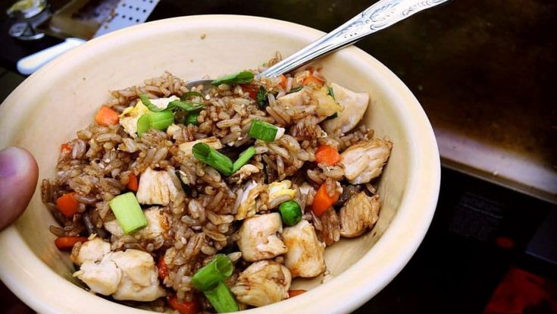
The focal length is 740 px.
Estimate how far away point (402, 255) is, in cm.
23.8
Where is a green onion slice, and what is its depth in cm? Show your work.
Location: (234, 78)
Endpoints: (211, 83), (252, 75)
Size in the image = √((252 − 211)² + (83 − 75)²) = 42 px
Physical size ≈ 1.7 cm
Depth = focal length × physical size ÷ size in the image = 740 × 1.7 ÷ 42 = 30.0 cm
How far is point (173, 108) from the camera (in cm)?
29.0
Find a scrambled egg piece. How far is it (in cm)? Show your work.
Location: (139, 111)
Endpoints: (120, 124), (174, 95)
Size in the image = √((174 − 120)² + (124 − 95)²) = 61 px
Physical size ≈ 2.4 cm
Depth = focal length × physical size ÷ size in the image = 740 × 2.4 ÷ 61 = 29.1 cm
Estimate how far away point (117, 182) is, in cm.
27.2
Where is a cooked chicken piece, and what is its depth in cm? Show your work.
Location: (123, 276)
Endpoints: (73, 273), (158, 281)
Size in the image = √((158 − 73)² + (281 − 273)²) = 85 px
Physical size ≈ 2.9 cm
Depth = focal length × physical size ÷ size in the image = 740 × 2.9 ÷ 85 = 25.2 cm
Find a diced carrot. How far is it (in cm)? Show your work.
Location: (323, 200)
Endpoints: (314, 213), (326, 183)
Size in the image = √((326 − 314)² + (213 − 183)²) = 32 px
Physical size ≈ 1.2 cm
Depth = focal length × physical size ÷ size in the image = 740 × 1.2 ÷ 32 = 27.8 cm
